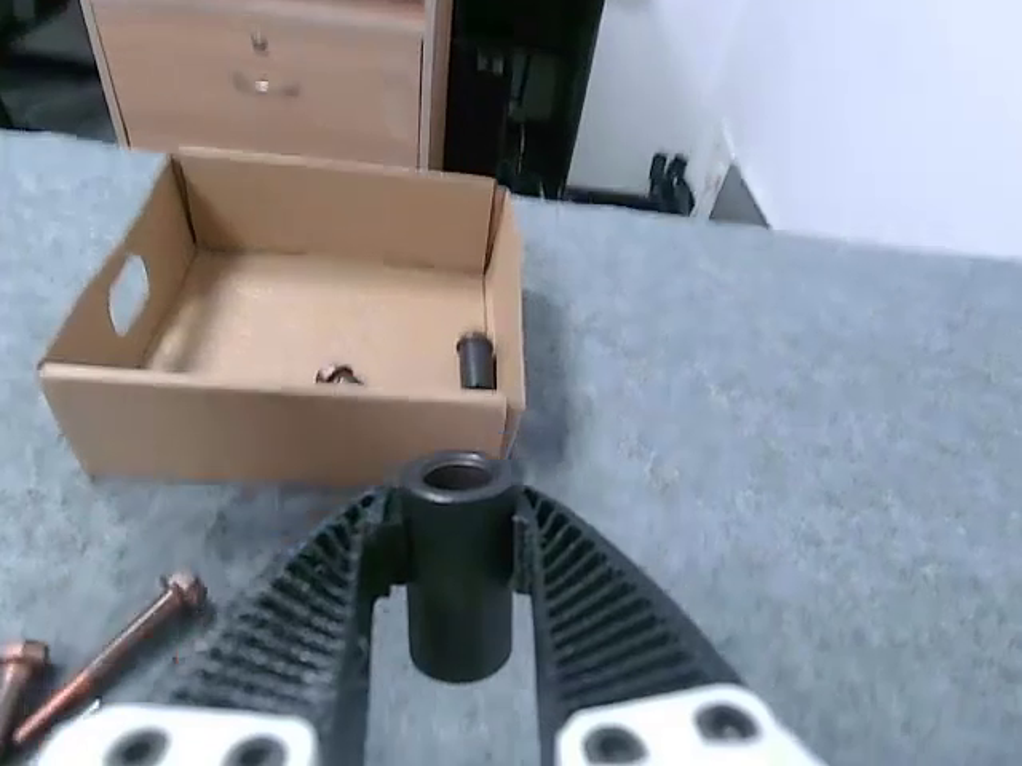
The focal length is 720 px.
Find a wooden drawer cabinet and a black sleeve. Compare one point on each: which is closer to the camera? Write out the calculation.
Wooden drawer cabinet: at (257, 72), depth ≈ 109.8 cm
Black sleeve: at (459, 562), depth ≈ 12.2 cm
Compare the depths: 12.2 < 109.8
Closer: black sleeve
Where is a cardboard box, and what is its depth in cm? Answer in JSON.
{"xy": [241, 428], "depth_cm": 30.0}
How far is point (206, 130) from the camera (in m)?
1.159
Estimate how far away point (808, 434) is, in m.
0.353
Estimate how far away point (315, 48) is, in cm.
107.6
